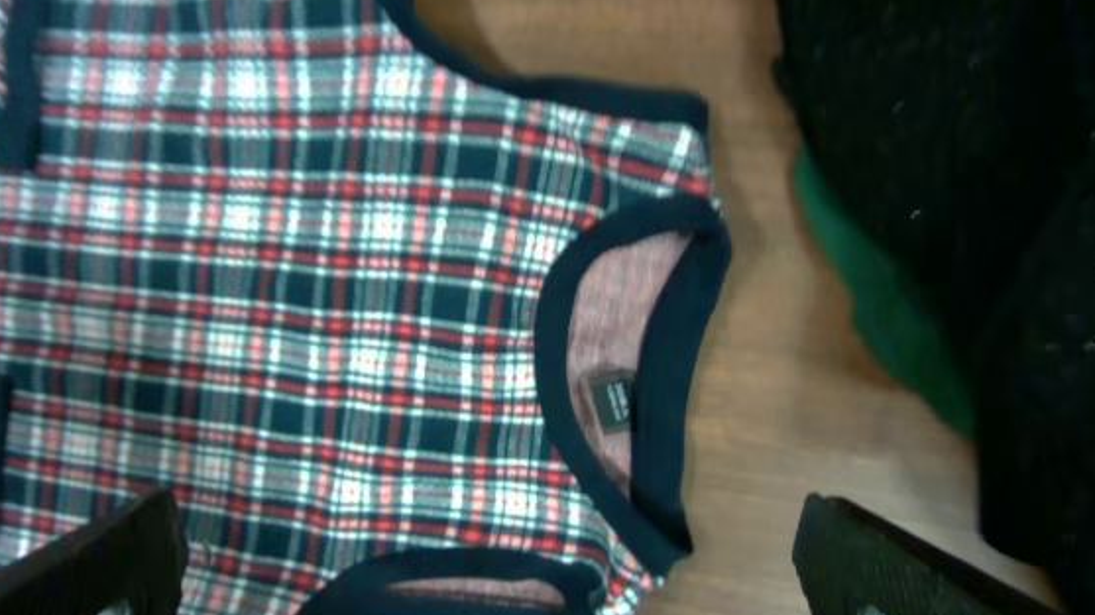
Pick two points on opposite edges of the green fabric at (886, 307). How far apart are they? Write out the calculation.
Physical size ≈ 14.7 cm
Opposite edges: (800, 156), (957, 430)
Apparent size = √((957 − 800)² + (430 − 156)²) = 316 px
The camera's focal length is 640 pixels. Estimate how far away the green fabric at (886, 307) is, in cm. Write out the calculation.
Depth = focal length × physical size ÷ apparent size = 640 × 14.7 ÷ 316 = 29.8 cm
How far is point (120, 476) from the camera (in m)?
0.380
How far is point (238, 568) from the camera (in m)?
0.367
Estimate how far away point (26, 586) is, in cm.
6.3
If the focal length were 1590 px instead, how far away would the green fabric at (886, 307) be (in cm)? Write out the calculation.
Depth = focal length × physical size ÷ apparent size = 1590 × 14.7 ÷ 316 = 74.0 cm
